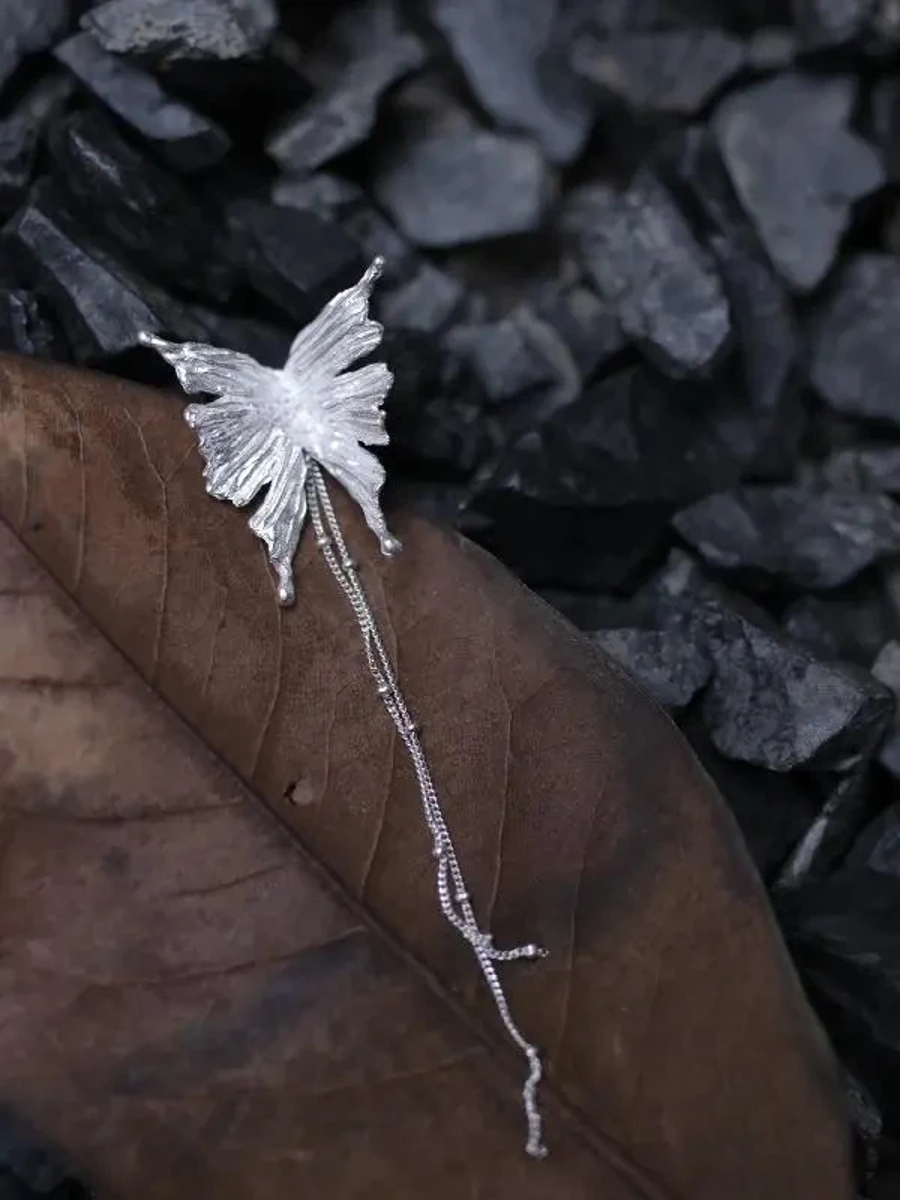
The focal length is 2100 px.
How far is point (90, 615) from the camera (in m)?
0.18
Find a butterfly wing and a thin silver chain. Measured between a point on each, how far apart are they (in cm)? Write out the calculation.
Butterfly wing: pixel (348, 393), depth ≈ 20.3 cm
Thin silver chain: pixel (432, 803), depth ≈ 18.7 cm
Gap in the image plane ≈ 3.9 cm
Depth gap = 20.3 − 18.7 = 1.6 cm
Distance = √(gap in the image plane² + depth gap²) = √(3.9² + 1.6²) = 4.2 cm
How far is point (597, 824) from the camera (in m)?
0.18
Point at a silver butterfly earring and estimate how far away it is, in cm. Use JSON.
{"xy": [291, 468], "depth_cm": 20.1}
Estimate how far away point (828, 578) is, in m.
0.22
